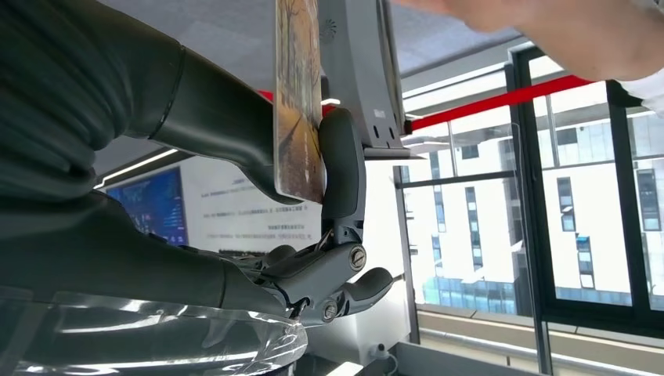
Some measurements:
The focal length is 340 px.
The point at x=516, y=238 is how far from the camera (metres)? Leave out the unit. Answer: 3.381
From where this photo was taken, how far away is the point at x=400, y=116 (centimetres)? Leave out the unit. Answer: 147.4
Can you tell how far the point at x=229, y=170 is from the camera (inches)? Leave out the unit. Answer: 171.0
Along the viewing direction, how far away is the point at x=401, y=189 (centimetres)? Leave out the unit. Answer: 406.2
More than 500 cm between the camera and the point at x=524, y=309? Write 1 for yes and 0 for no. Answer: 0
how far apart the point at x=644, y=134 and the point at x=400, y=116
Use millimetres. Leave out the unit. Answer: 2620
